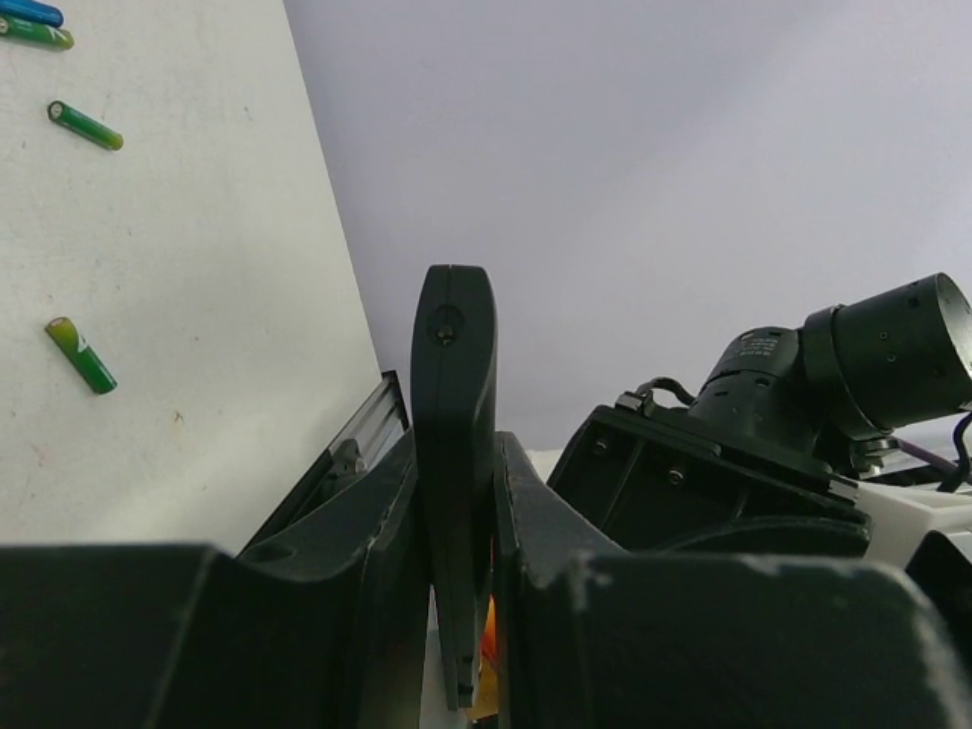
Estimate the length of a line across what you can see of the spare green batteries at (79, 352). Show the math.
Actual span ≈ 4.4 cm
Edge pixels: (53, 319), (109, 391)
Span in pixels = √((109 − 53)² + (391 − 319)²) = 91 px
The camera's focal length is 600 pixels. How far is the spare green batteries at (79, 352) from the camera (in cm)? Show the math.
Depth = focal length × actual span / span in pixels = 600 × 4.4 / 91 = 29.0 cm
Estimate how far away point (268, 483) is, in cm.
46.6
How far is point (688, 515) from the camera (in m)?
0.208
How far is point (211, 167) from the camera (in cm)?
46.6
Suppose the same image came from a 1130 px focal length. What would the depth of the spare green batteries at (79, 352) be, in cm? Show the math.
Depth = focal length × actual span / span in pixels = 1130 × 4.4 / 91 = 54.6 cm
